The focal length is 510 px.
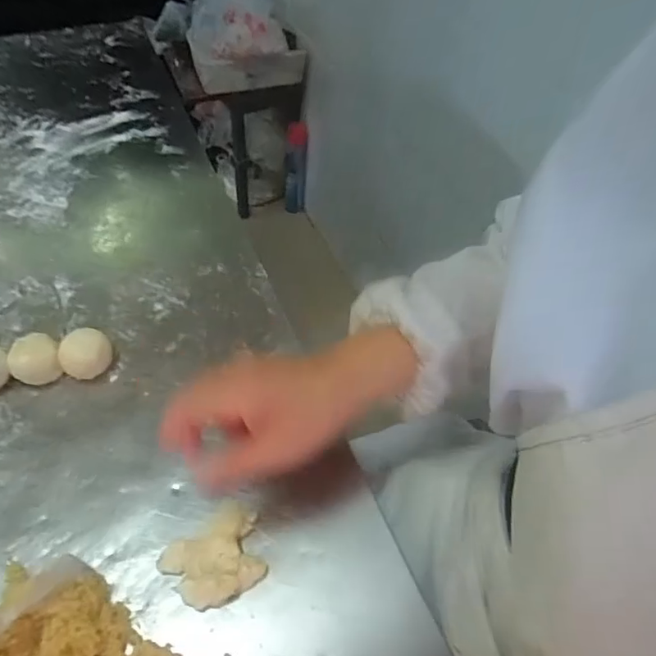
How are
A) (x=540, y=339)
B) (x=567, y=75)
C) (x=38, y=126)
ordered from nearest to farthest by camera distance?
(x=540, y=339) < (x=38, y=126) < (x=567, y=75)

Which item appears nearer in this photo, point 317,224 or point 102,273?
point 102,273

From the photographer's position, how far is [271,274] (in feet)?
5.785

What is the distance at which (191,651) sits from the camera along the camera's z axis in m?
0.334

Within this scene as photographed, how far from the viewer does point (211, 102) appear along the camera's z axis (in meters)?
1.524

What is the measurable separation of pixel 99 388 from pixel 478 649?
0.363 m

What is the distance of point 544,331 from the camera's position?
0.249m

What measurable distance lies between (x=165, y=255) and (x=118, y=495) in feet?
0.884

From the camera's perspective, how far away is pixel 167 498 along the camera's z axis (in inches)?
15.64

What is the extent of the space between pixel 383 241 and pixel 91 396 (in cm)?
139.2

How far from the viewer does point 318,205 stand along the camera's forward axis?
5.655ft

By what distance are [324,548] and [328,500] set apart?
3.9cm

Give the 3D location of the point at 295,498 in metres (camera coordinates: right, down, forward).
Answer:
(-0.027, 0.139, 0.410)

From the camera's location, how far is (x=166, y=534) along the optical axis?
380mm

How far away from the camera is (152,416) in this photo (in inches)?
17.29

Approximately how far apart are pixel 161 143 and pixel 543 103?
104.6 centimetres

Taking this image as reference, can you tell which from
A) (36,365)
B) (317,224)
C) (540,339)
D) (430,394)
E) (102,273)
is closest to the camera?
(540,339)

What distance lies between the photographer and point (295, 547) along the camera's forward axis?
388mm

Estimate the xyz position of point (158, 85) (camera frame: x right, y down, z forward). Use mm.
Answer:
(-252, -359, 760)

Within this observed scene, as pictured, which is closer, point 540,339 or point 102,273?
point 540,339

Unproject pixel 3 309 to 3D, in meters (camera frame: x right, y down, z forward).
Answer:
(-0.329, -0.019, 0.499)

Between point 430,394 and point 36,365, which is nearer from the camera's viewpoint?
point 430,394

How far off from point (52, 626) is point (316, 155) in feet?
4.899
